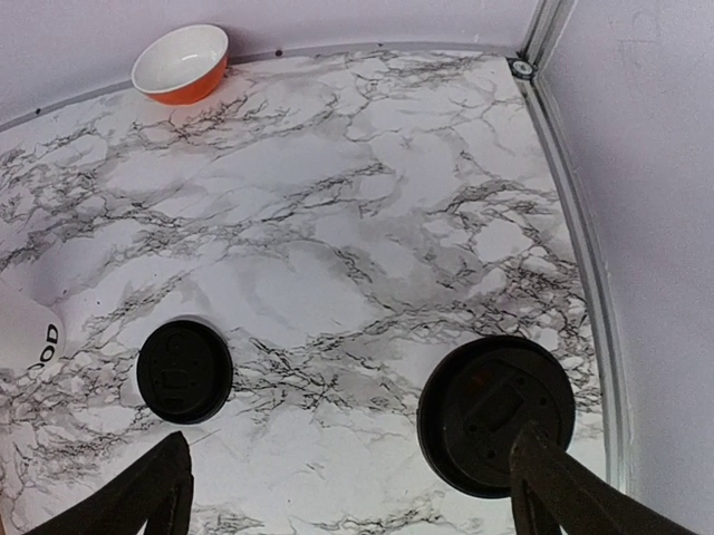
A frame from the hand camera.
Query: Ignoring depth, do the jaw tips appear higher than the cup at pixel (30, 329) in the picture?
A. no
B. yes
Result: A.
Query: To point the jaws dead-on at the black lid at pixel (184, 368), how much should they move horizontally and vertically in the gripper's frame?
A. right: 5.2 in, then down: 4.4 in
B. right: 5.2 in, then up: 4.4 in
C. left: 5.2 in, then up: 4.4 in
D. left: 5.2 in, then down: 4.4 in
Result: D.
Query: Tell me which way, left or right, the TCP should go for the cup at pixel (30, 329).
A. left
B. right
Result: A.
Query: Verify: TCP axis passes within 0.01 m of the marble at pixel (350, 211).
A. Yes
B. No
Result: B.
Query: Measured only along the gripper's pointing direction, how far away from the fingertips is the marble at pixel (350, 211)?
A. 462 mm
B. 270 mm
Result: B.
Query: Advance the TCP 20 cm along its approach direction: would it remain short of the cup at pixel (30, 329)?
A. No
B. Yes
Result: A.
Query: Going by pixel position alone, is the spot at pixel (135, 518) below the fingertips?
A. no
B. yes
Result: B.
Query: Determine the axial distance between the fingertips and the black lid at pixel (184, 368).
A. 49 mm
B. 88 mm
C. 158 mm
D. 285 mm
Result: C.
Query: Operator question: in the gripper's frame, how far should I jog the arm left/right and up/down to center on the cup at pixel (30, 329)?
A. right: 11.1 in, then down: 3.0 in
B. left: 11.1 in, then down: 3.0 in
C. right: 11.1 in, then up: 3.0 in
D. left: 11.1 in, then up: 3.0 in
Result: B.
